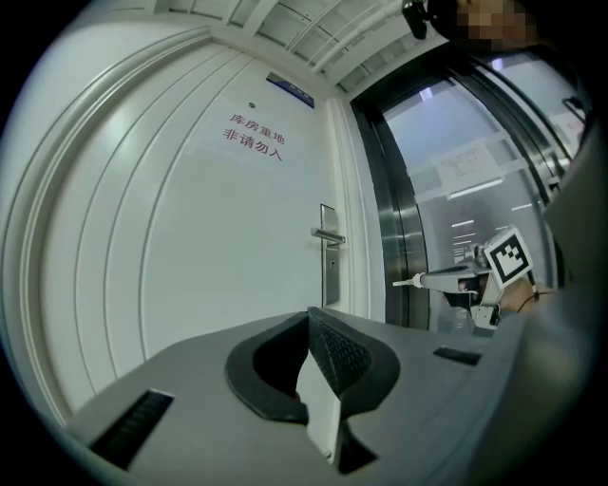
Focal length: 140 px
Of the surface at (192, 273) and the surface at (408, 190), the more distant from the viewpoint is the surface at (408, 190).
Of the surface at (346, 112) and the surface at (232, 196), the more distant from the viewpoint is the surface at (346, 112).
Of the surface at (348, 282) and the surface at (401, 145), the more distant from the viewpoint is the surface at (401, 145).
